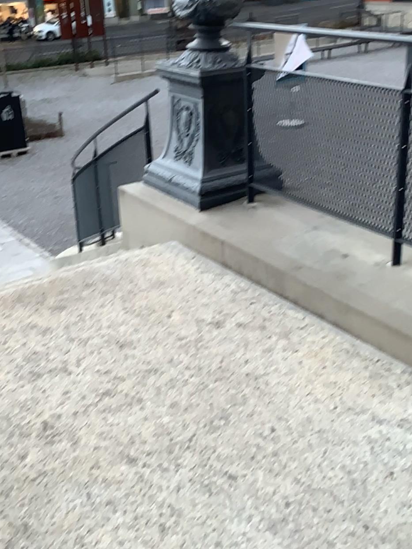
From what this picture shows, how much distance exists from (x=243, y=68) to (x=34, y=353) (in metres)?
1.98

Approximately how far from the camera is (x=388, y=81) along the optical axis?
294cm

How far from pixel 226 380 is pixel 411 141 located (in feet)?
4.17

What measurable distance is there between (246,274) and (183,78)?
127 centimetres

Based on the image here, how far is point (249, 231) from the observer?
3621mm

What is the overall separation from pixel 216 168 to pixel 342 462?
7.27 feet

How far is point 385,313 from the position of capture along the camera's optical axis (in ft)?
9.23

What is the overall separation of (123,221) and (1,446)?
2.27 meters

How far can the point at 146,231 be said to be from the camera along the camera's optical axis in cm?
428

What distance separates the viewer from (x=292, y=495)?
6.98 ft

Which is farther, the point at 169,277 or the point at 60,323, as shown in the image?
the point at 169,277

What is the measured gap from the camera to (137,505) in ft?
6.99

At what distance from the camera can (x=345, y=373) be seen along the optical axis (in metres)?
2.69

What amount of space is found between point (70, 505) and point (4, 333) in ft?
3.82

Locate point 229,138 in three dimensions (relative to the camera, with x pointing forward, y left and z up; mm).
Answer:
(4050, -137, 794)

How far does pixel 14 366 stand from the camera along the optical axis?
286 centimetres

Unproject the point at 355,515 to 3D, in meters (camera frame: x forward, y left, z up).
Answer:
(2.05, -0.42, -0.68)

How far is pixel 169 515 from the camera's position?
209 cm

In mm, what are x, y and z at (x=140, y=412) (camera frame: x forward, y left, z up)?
(2537, 231, -485)
